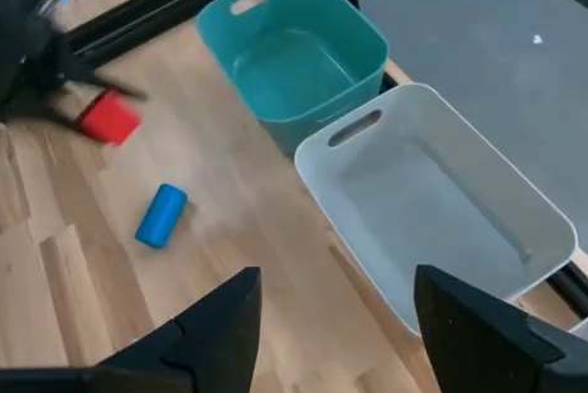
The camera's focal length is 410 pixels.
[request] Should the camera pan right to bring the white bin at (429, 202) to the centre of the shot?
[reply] Yes
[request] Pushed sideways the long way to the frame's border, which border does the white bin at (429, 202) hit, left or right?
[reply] Left
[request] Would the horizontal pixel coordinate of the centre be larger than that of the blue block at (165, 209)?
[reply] Yes
